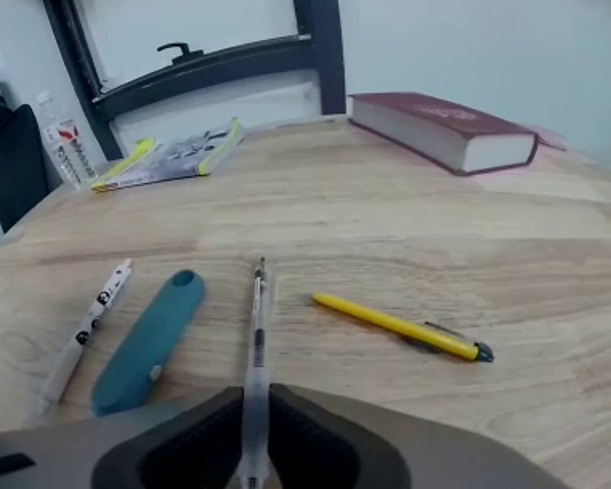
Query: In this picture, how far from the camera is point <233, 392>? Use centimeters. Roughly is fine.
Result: 9 centimeters.
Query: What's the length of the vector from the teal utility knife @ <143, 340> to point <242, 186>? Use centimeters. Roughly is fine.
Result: I'd say 21 centimeters.
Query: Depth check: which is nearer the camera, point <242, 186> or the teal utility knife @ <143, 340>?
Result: The teal utility knife @ <143, 340>.
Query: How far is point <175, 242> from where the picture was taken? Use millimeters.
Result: Roughly 206 millimeters.
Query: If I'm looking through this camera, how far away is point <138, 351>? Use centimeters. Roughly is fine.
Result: Somewhere near 10 centimeters.
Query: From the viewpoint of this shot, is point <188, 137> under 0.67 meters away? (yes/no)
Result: Yes.
